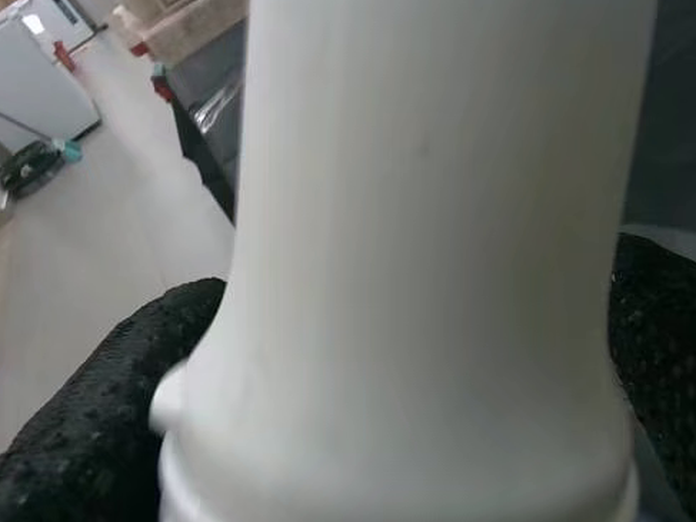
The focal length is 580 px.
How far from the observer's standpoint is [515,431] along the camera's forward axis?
2.11 inches

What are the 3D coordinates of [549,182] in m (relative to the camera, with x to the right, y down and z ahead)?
(0.019, -0.007, 0.052)

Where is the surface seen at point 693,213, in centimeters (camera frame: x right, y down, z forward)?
(12.5, -1.7, 20.0)

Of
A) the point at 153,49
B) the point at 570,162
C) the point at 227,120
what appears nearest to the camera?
the point at 570,162

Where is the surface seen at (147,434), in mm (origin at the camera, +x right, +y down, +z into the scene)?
(-21, 19, 64)

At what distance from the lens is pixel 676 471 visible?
67mm

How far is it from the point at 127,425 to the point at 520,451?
4.0cm

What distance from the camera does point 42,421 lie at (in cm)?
6.4

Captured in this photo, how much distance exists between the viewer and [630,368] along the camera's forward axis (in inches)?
2.98

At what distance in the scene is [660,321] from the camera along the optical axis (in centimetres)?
7.0

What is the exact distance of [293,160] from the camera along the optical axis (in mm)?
61

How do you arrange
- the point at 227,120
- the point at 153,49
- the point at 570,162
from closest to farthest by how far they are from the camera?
the point at 570,162 < the point at 227,120 < the point at 153,49

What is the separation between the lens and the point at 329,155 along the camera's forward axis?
58 mm

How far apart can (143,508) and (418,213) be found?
43 mm

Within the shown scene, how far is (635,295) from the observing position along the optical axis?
0.248 ft

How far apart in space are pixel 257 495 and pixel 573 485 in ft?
0.098

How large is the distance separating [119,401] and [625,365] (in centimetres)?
6.4

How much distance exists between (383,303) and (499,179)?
0.61 inches

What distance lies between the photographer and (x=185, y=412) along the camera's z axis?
0.062m

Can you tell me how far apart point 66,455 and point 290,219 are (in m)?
0.032

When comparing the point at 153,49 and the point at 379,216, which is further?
the point at 153,49

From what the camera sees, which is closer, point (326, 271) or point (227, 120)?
point (326, 271)
